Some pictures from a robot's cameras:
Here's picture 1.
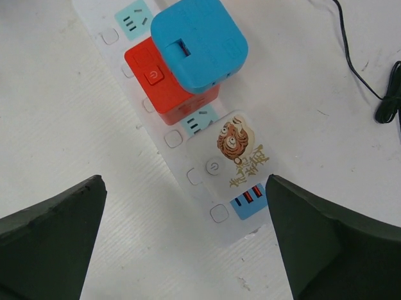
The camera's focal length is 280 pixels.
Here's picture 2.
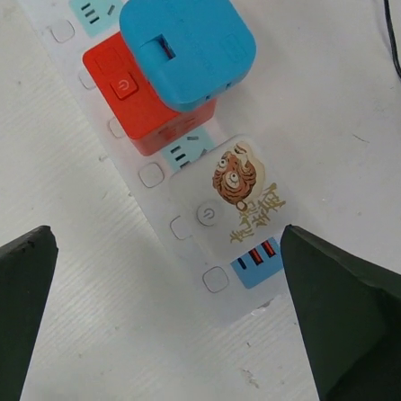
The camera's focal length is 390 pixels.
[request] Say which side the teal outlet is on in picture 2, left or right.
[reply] left
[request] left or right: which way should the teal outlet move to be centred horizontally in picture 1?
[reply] right
